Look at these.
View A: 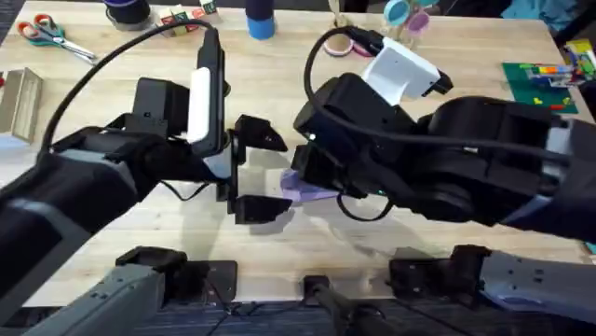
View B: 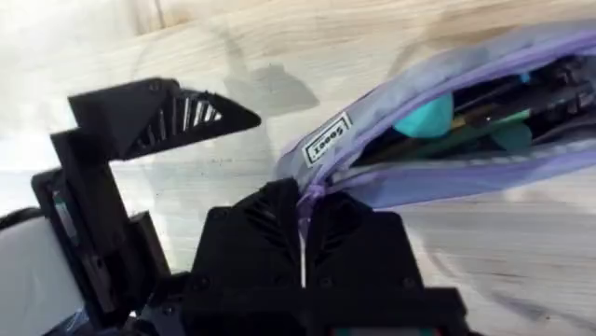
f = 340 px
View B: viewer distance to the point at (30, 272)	17cm
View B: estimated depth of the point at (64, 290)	18cm
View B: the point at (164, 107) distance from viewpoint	19cm
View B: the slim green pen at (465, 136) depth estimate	22cm
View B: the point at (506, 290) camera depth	28cm
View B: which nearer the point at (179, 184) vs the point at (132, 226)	the point at (132, 226)
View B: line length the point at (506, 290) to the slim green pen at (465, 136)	15cm
